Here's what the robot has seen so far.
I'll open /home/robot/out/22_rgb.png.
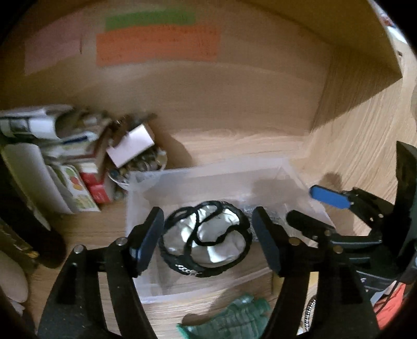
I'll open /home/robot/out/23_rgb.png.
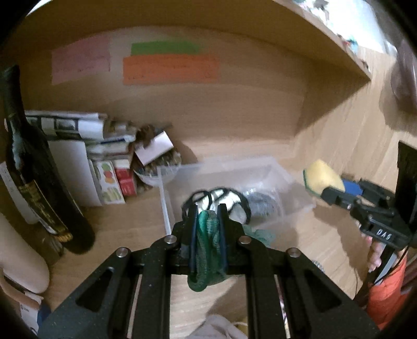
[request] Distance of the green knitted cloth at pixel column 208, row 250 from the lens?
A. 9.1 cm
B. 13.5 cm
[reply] A. 9.1 cm
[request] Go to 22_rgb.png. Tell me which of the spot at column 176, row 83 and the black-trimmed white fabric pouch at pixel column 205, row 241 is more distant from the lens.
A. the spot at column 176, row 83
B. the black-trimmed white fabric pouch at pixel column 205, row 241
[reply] A. the spot at column 176, row 83
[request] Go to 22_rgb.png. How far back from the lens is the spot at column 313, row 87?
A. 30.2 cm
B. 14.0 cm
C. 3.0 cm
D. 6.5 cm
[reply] A. 30.2 cm
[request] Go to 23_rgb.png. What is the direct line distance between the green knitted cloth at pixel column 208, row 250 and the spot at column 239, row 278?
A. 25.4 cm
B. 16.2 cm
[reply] B. 16.2 cm
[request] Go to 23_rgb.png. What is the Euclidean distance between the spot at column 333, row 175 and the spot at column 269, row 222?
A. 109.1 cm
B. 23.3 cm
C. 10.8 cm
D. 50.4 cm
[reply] C. 10.8 cm
